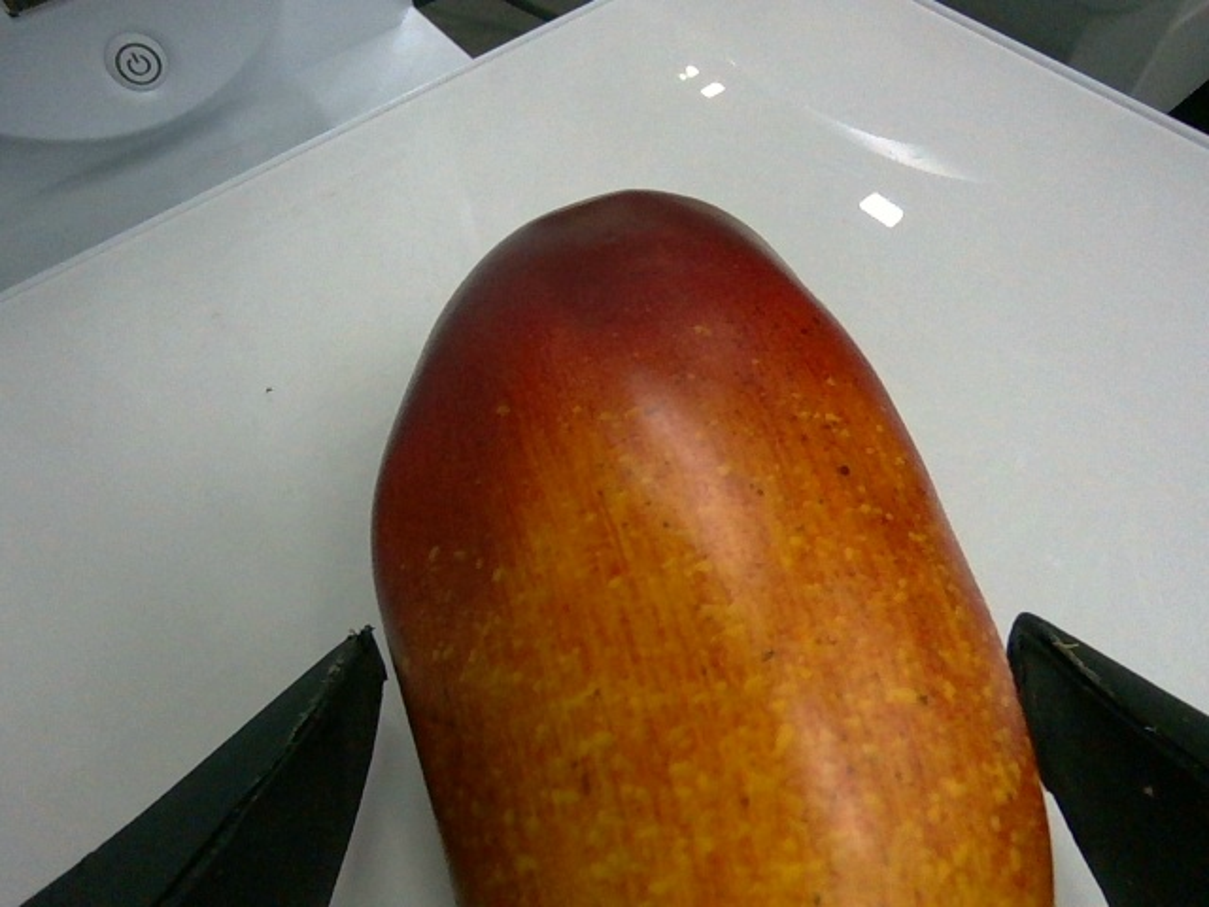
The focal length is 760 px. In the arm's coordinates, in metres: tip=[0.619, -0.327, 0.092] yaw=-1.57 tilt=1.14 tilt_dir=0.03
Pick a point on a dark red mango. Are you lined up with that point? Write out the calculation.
Dark red mango: pixel (679, 586)
Where the gripper would land if it went straight down: (687, 642)
Offset right in the image ≈ 0.000 m
Offset up in the image ≈ -0.011 m (as if seen from straight overhead; perspective puts the point's pixel above the landing spot)
Image right, in the arm's axes = (cos(yaw), sin(yaw)) = (cos(-1.57), sin(-1.57)) = (0.001, -1.000)
Image up, in the arm's axes = (-sin(yaw), cos(yaw)) = (1.000, 0.001)
Move = offset right × image right + offset up × image up = 0.000 × (0.001, -1.000) + (-0.011) × (1.000, 0.001) = (-0.011, 0.000) m
Target = tip + move = (0.619, -0.327) + (-0.011, 0.000) = (0.608, -0.327) m
Distance to move = √((-0.011)² + 0.000²) = 0.011 m
Lined up (within 0.02 m)? 0.011 < 0.02, so yes
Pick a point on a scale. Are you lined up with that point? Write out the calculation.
Scale: pixel (189, 376)
Where the gripper would land if it went straight down: (687, 642)
Offset right in the image ≈ -0.098 m
Offset up in the image ≈ 0.068 m
Image right, in the arm's axes = (cos(yaw), sin(yaw)) = (cos(-1.57), sin(-1.57)) = (0.001, -1.000)
Image up, in the arm's axes = (-sin(yaw), cos(yaw)) = (1.000, 0.001)
Move = offset right × image right + offset up × image up = -0.098 × (0.001, -1.000) + 0.068 × (1.000, 0.001) = (0.068, 0.098) m
Target = tip + move = (0.619, -0.327) + (0.068, 0.098) = (0.687, -0.229) m
Distance to move = √(0.068² + 0.098²) = 0.119 m
Lined up (within 0.02 m)? 0.119 ≥ 0.02, so no
